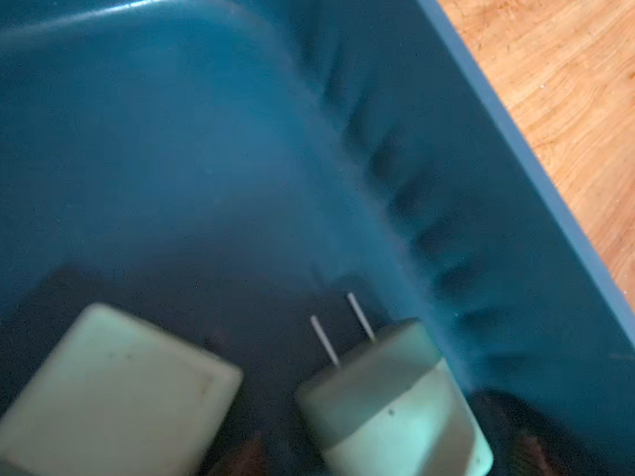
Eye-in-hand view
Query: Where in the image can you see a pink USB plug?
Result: not visible
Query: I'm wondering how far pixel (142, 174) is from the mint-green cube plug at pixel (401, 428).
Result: 10.6 cm
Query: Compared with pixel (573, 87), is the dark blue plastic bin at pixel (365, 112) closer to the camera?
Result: yes
